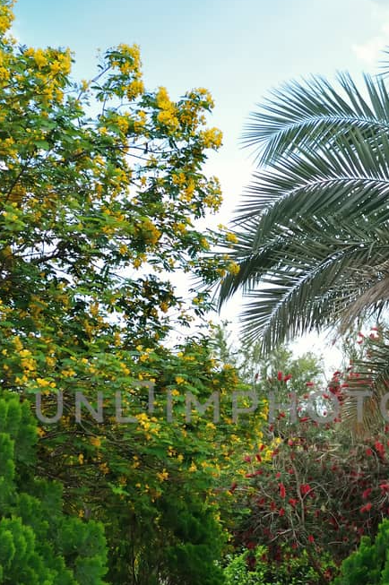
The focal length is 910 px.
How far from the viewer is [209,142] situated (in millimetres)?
7934

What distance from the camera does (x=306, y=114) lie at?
8.38 meters

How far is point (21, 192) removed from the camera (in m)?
7.48

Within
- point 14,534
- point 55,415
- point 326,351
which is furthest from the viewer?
point 326,351

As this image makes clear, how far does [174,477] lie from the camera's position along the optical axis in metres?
6.99

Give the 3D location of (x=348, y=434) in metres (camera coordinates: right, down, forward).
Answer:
(2.14, 1.99, 12.52)

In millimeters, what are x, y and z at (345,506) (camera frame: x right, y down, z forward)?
(2254, 3196, 13298)

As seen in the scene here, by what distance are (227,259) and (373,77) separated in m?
2.08

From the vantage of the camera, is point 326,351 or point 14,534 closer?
point 14,534

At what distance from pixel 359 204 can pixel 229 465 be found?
7.99 ft

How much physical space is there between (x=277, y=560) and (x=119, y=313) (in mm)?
7374

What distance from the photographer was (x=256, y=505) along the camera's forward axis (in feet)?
44.6

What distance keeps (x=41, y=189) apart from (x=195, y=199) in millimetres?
1295

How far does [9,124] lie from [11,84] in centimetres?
55

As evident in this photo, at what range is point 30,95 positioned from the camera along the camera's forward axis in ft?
25.2

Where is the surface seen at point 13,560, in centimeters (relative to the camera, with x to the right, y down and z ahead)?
(-75, 110, 370)

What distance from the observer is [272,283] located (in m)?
8.11

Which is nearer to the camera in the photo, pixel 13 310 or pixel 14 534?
pixel 14 534

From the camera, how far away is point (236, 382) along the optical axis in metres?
7.32

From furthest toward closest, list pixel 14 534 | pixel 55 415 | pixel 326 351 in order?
pixel 326 351 → pixel 55 415 → pixel 14 534

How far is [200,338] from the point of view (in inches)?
306

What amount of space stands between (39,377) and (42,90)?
2674 mm

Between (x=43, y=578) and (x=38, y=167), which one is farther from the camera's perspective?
(x=38, y=167)
